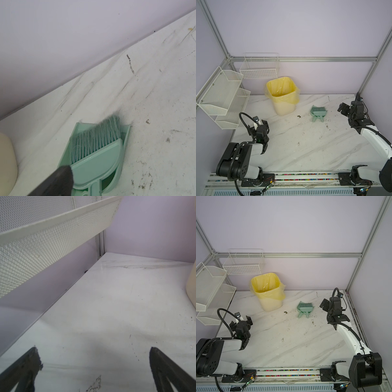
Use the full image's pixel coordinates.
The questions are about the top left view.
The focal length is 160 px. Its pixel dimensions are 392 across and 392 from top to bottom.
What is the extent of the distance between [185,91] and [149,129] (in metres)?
0.106

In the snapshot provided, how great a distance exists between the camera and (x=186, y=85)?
30.9 cm

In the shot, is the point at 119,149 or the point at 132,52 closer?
the point at 119,149

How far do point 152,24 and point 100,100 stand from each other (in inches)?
9.96

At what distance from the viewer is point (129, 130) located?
0.349 meters

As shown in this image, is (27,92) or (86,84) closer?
(86,84)

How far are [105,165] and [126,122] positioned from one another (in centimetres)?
9.2

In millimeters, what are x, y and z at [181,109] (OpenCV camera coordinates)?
(166, 24, 298)

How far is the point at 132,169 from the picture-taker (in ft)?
1.033

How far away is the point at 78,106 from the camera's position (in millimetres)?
467

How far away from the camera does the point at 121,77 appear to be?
42.4cm

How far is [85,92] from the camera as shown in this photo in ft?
1.549

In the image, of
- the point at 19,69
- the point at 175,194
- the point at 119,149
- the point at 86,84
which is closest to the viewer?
the point at 175,194

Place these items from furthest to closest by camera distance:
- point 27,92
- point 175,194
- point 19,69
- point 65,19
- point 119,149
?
point 27,92 → point 19,69 → point 65,19 → point 119,149 → point 175,194

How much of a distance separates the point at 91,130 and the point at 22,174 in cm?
20.2

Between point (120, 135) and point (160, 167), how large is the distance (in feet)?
0.316

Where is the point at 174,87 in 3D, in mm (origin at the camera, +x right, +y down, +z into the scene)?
(165, -19, 324)

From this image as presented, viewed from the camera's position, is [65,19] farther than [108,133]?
Yes

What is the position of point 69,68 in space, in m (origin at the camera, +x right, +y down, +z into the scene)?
(-0.080, -0.087, 0.534)

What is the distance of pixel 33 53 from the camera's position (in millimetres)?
485

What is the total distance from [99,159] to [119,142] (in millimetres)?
49

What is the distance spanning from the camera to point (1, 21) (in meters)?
0.414

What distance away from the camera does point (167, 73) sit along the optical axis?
348mm
